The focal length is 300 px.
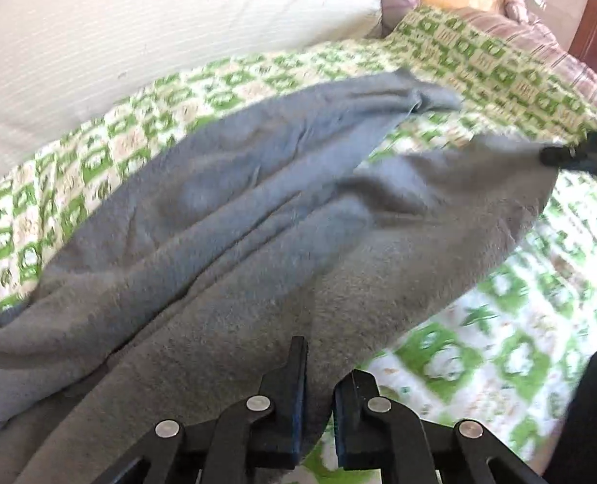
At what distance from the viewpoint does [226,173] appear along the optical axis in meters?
0.22

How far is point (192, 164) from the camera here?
0.23m

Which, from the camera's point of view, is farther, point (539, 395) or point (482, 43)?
point (482, 43)

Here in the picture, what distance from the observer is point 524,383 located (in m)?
0.13

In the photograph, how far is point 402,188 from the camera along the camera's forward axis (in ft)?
0.61

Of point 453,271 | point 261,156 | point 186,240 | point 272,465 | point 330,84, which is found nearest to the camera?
point 272,465

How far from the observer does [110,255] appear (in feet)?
0.60

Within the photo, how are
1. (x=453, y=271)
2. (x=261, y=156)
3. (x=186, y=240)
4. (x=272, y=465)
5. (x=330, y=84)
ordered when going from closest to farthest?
(x=272, y=465)
(x=453, y=271)
(x=186, y=240)
(x=261, y=156)
(x=330, y=84)

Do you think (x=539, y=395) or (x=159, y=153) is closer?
(x=539, y=395)

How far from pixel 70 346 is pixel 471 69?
64.6 centimetres

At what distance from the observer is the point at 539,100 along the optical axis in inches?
13.80

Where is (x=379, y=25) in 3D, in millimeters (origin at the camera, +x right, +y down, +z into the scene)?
(166, -491, 520)

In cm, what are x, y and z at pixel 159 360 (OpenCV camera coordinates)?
(-6.4, 5.2, 11.7)

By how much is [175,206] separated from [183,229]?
22 millimetres

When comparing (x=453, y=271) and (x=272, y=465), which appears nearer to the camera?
(x=272, y=465)

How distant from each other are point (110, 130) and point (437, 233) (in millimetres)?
355

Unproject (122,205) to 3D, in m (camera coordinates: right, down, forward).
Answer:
(-0.141, -0.032, 0.209)

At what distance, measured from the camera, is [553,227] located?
0.21 meters

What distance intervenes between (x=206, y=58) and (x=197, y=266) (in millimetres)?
406

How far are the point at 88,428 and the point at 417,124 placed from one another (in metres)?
0.38

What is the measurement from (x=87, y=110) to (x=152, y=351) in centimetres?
41.1

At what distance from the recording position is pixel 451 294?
0.384ft

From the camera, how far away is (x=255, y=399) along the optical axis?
0.07m
